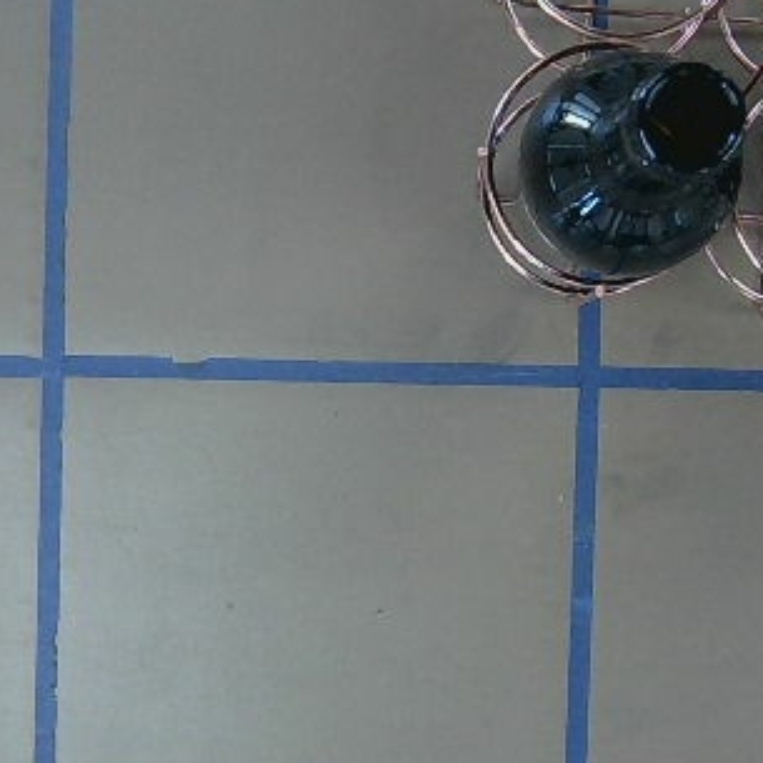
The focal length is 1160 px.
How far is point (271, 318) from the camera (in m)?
0.528
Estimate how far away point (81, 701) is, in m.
0.533
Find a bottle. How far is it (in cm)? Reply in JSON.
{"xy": [634, 138], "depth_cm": 27.4}
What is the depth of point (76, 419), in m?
0.530
